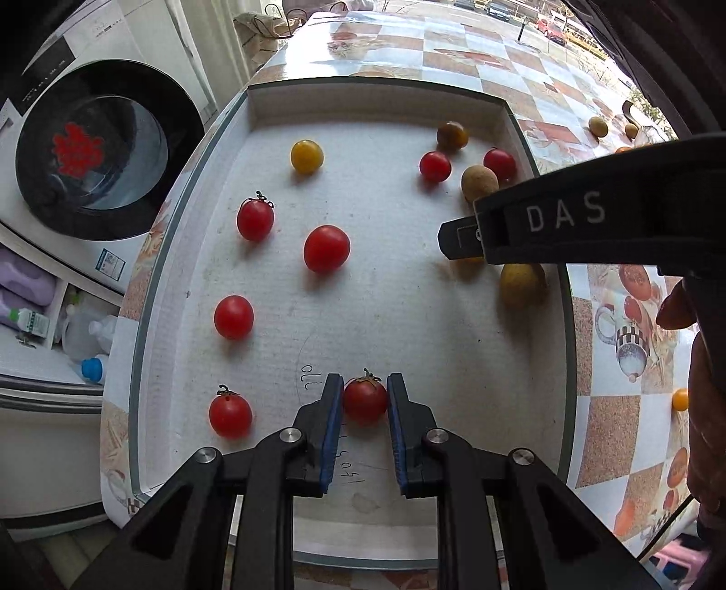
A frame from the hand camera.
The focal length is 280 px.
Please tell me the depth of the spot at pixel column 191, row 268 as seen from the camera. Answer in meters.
0.147 m.
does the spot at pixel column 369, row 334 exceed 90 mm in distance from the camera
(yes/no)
Yes.
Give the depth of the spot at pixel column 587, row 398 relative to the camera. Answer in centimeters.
12.9 cm.
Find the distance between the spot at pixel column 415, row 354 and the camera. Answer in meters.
0.134 m.
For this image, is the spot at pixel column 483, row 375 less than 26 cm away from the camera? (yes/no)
Yes.
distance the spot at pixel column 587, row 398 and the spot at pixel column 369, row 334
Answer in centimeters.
14.6 cm.
